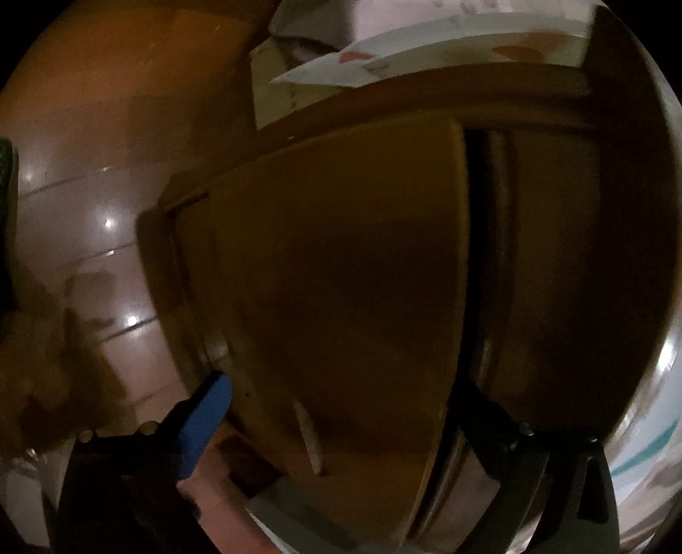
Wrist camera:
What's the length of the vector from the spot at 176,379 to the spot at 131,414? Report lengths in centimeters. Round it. Roughly 10 cm.
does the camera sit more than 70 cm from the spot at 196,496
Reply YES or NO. NO.
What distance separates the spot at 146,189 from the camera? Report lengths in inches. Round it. Looks like 10 in.
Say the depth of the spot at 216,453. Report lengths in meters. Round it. The spot at 216,453 sits about 0.39 m away.
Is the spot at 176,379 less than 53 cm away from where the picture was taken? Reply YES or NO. YES.
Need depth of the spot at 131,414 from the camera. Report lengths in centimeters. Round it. I'd say 26 cm.
